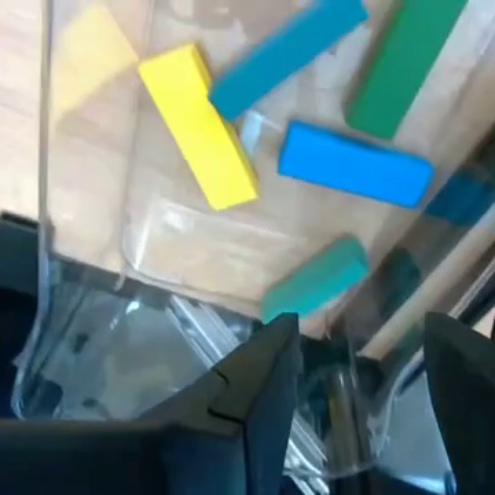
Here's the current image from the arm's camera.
[request] Compute the x-y correction (end-effector frame, no approach) needed to point the gripper at the wooden block located at (175, 76). In m, please.
[reply] 0.072 left, then 0.059 up
[request] remaining fingertip advance to the wooden block located at (175, 76)? In m, please. Just the number.
[reply] 0.111
